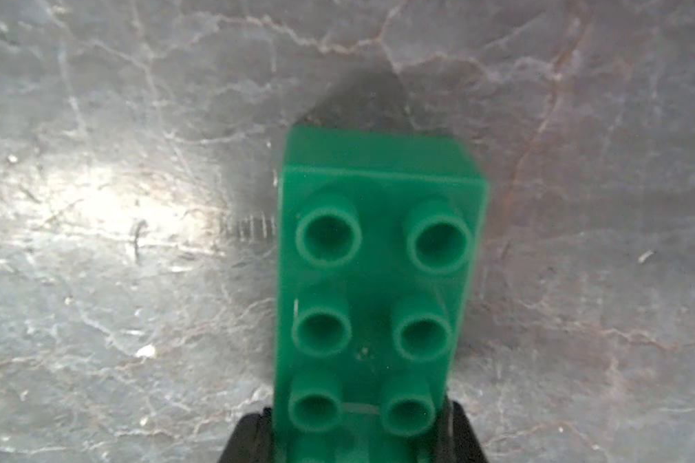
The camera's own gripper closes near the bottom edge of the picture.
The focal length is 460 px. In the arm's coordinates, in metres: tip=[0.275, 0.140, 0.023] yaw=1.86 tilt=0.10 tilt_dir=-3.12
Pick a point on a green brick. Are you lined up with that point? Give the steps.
Green brick: pixel (382, 197)
Where the gripper would land: (341, 449)
Gap right in the image ≈ 0.006 m
Gap up in the image ≈ 0.054 m
Image right, in the arm's axes = (cos(yaw), sin(yaw)) = (cos(1.86), sin(1.86)) = (-0.285, 0.958)
Image up, in the arm's axes = (-sin(yaw), cos(yaw)) = (-0.958, -0.285)
Move = gap right × image right + gap up × image up = 0.006 × (-0.285, 0.958) + 0.054 × (-0.958, -0.285) = (-0.053, -0.010) m
Target = tip + move = (0.275, 0.140) + (-0.053, -0.010) = (0.222, 0.130) m
Distance to move = √((-0.053)² + (-0.010)²) = 0.054 m
Lined up (within 0.02 m)? 0.054 ≥ 0.02, so no
